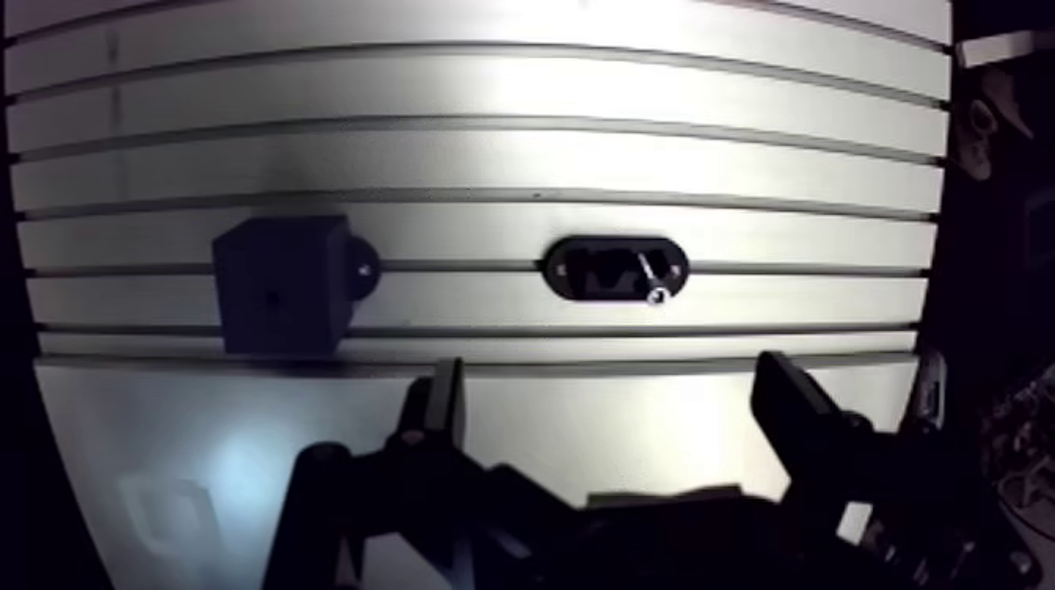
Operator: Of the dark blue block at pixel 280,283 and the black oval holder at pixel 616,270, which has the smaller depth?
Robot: the dark blue block
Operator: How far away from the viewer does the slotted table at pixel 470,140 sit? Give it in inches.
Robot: It's 15.4 inches away.
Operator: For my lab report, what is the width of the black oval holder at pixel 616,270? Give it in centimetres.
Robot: I'd estimate 4.5 centimetres.
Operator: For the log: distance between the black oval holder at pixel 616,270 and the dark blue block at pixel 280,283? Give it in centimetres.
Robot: That's roughly 21.6 centimetres.
